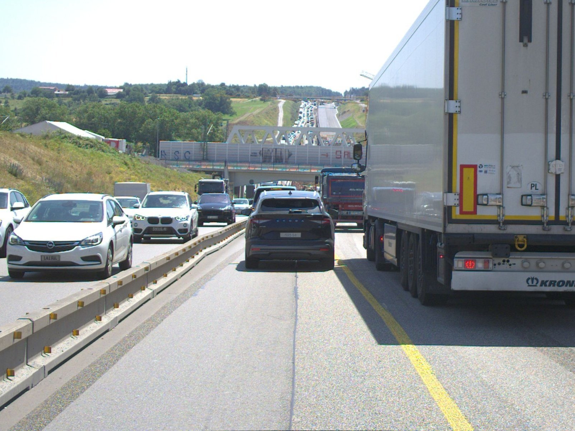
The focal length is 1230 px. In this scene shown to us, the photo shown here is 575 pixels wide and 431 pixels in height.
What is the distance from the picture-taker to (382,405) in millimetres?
8842

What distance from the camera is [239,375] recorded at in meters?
10.3

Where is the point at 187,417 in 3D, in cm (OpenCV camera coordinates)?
(-68, 136, 836)

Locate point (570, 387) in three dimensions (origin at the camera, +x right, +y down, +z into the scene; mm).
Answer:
(2275, 1375, 9858)

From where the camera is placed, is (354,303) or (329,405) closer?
(329,405)

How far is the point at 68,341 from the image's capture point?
10970mm

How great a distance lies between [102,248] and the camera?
21702 millimetres

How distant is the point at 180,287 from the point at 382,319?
5370mm

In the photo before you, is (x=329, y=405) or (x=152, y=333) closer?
(x=329, y=405)

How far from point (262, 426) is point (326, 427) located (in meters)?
0.42

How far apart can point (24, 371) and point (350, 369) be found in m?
2.96

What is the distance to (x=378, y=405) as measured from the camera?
8.89m

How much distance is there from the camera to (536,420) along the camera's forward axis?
8341 mm

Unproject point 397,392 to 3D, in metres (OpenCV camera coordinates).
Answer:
(0.85, 1.35, 9.44)

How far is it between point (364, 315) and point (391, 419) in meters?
7.25

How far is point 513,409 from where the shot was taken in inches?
351

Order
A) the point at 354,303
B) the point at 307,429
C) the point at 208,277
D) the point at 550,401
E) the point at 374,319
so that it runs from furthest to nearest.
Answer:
the point at 208,277 → the point at 354,303 → the point at 374,319 → the point at 550,401 → the point at 307,429

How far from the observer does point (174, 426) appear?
318 inches

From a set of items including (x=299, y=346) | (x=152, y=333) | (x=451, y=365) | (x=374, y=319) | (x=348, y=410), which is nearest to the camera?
(x=348, y=410)

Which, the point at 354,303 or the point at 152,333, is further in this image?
the point at 354,303

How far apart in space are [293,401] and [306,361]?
2.07 meters

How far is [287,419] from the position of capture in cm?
833

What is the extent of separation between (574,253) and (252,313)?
13.5 ft
